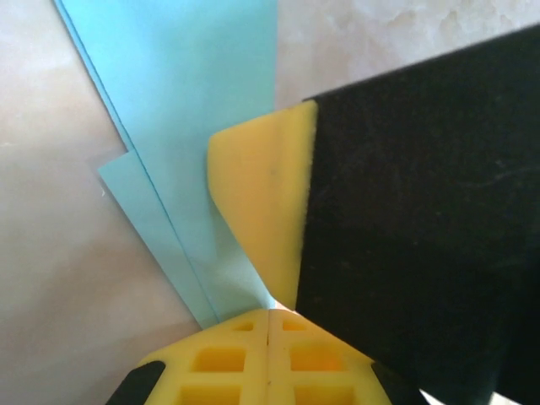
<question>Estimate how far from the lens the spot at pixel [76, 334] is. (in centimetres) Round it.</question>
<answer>7 cm</answer>
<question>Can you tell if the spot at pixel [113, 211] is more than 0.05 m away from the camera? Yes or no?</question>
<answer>Yes</answer>
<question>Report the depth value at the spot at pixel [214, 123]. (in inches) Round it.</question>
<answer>3 in</answer>
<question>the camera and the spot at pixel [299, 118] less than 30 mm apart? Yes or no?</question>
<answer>No</answer>
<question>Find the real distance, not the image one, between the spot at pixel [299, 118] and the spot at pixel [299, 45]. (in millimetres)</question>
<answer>63 mm</answer>
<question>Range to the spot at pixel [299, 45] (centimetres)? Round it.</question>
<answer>10 cm</answer>
